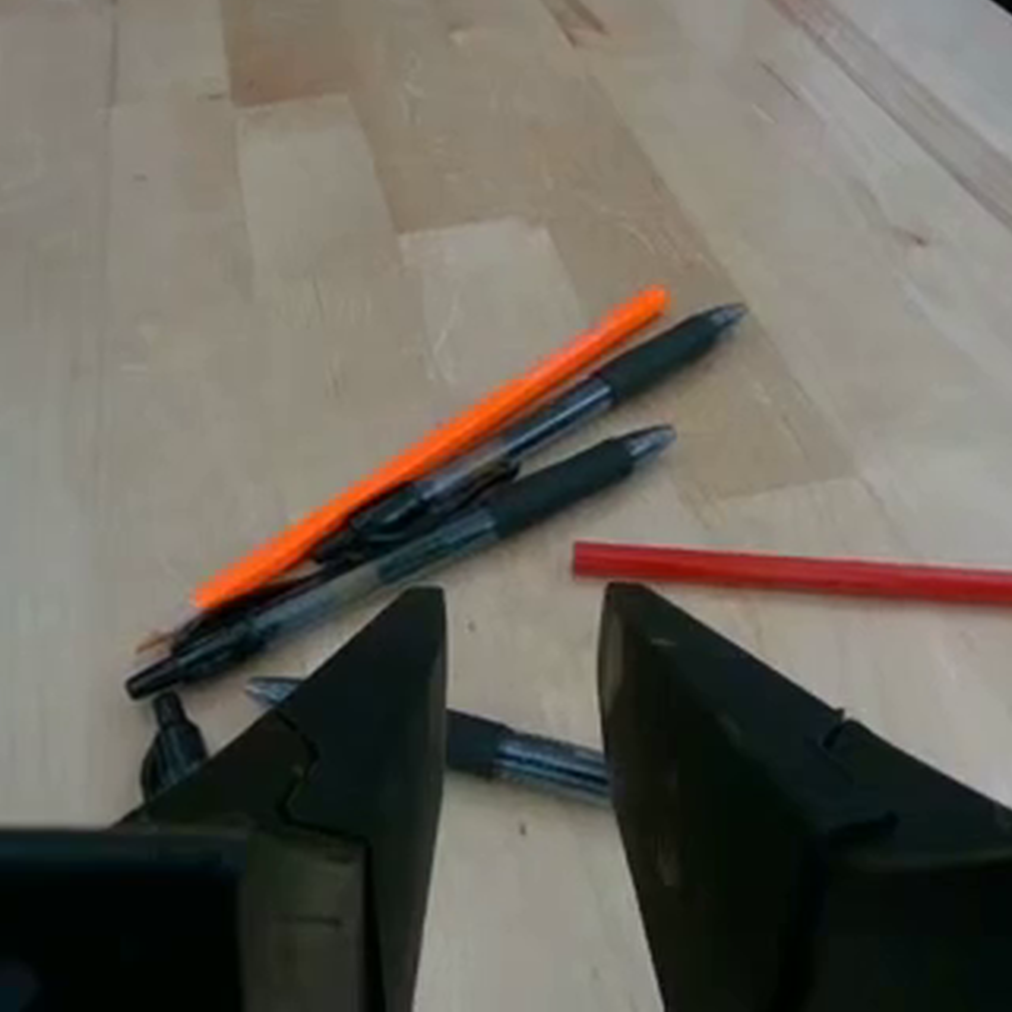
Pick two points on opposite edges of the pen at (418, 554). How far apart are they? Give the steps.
Real span ≈ 14.2 cm
Edge pixels: (129, 694), (673, 431)
Apparent span = sqrt((673 - 129)^2 + (694 - 431)^2) = 604 px
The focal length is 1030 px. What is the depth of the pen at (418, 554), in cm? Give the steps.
Distance from the camera = focal length * real span / apparent span = 1030 * 14.2 / 604 = 24.2 cm
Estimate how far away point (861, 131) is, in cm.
36.4
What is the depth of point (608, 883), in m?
0.187
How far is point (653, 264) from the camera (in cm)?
31.5
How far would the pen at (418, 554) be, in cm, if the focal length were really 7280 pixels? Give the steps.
Distance from the camera = focal length * real span / apparent span = 7280 * 14.2 / 604 = 171.2 cm
